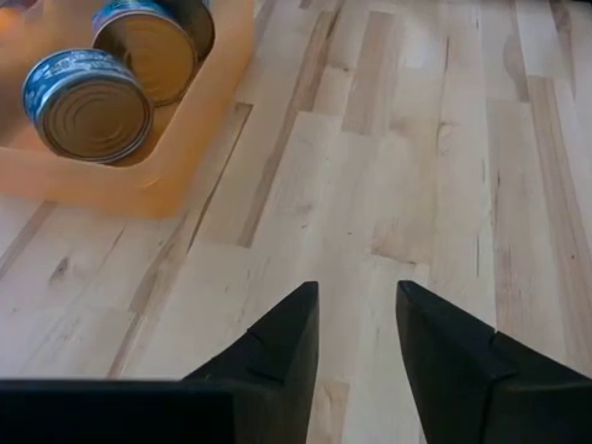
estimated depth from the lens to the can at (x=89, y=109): 29.3 centimetres
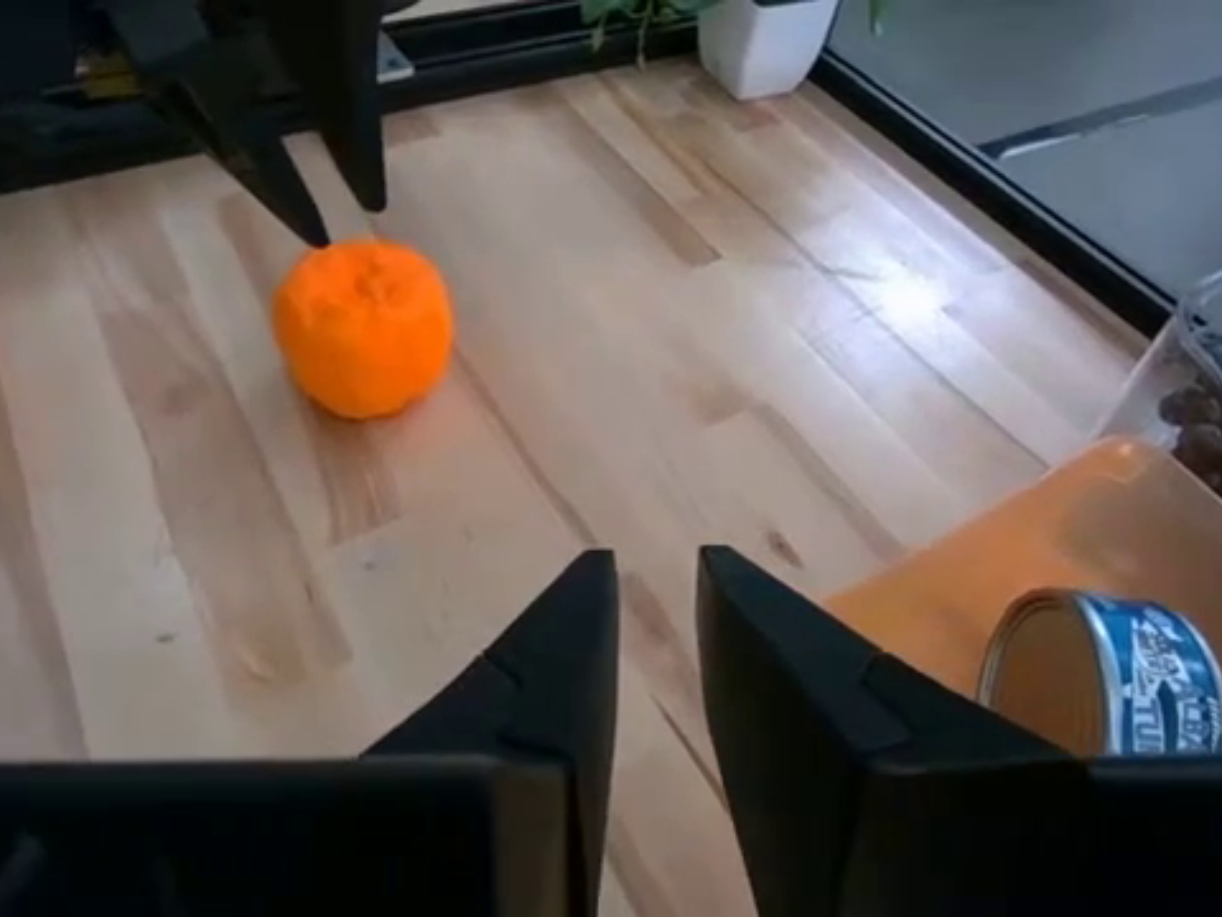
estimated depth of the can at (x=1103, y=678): 23.1 centimetres
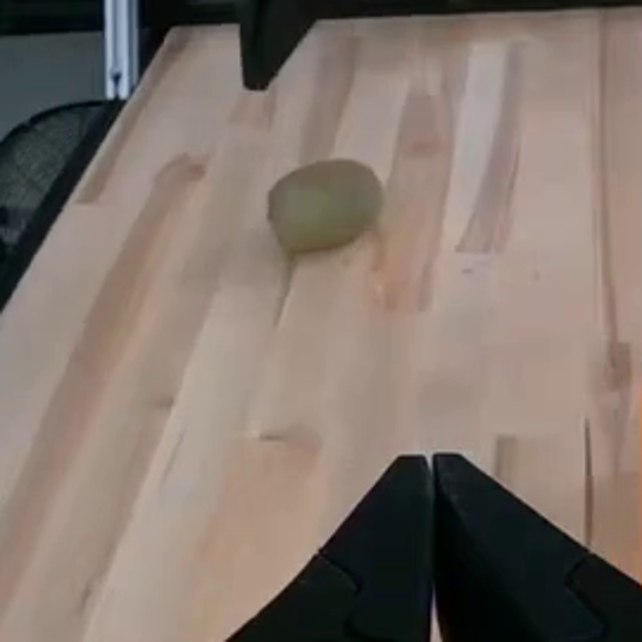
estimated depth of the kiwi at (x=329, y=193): 46.8 centimetres
